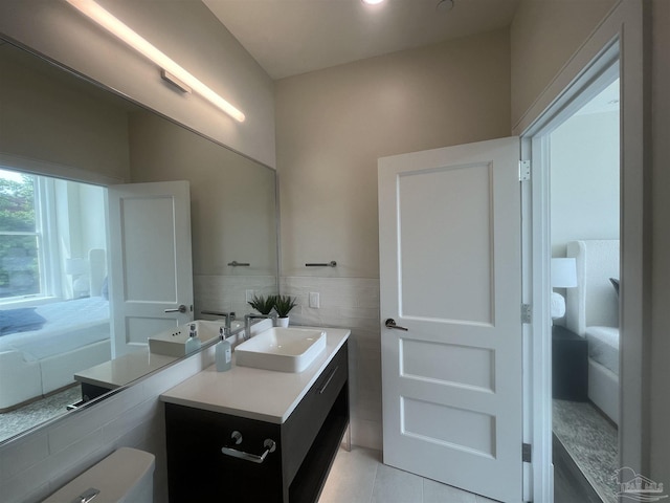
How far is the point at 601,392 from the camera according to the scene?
1.79m

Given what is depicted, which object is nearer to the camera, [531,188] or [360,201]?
[531,188]

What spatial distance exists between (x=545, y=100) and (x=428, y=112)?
2.25 ft

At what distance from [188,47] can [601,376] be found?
322cm

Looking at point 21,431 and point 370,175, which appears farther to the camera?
point 370,175

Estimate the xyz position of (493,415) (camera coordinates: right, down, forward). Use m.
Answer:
(0.90, 0.93, 1.46)

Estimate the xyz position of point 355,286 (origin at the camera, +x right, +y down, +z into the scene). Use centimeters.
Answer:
(15, 25, 184)

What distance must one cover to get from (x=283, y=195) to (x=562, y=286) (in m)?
2.31

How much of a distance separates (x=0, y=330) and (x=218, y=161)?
1.11 metres

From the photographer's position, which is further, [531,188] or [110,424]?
[531,188]

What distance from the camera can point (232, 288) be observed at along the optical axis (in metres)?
1.59

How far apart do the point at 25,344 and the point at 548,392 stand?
86.6 inches

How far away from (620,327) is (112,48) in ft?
6.09

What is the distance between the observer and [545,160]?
1.40 metres

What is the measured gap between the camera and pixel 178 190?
48.2 inches

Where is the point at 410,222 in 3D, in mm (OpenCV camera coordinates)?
(471, -178, 1590)

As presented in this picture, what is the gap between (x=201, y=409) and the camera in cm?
100

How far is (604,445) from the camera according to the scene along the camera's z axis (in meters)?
1.64

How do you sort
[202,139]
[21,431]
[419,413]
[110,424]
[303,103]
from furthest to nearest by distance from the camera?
[303,103]
[419,413]
[202,139]
[110,424]
[21,431]

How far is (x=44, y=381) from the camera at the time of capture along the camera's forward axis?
74cm

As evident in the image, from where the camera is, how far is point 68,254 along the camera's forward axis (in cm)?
80

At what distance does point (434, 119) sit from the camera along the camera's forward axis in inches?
65.4

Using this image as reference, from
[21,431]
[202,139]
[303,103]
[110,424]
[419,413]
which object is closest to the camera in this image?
[21,431]
